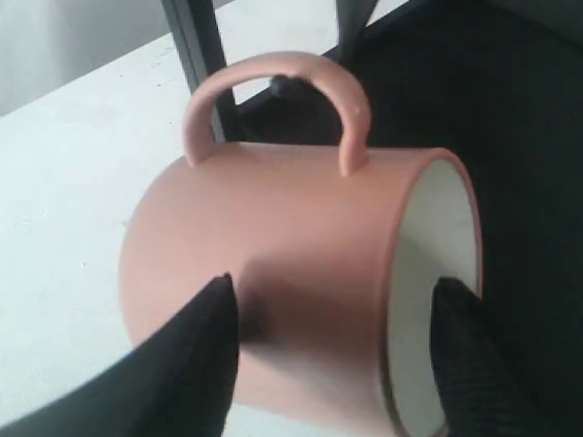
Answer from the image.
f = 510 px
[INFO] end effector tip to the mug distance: 1.7 cm
